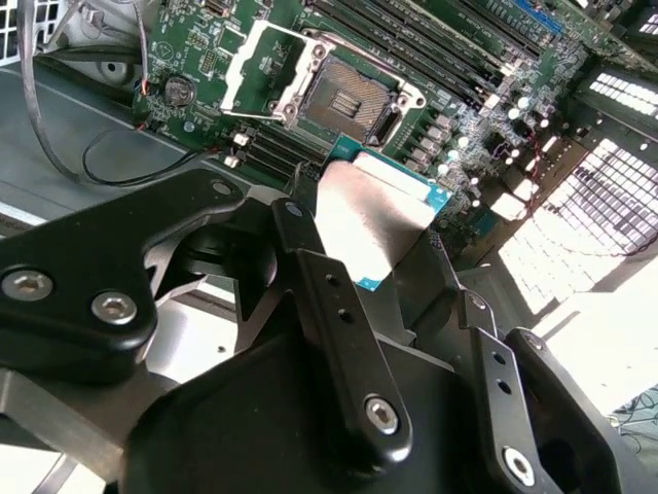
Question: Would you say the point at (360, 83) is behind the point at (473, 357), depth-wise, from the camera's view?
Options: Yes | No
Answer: Yes

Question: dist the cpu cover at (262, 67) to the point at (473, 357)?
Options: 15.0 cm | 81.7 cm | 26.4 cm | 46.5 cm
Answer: 26.4 cm

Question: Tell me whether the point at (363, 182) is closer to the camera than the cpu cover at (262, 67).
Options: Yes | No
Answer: Yes

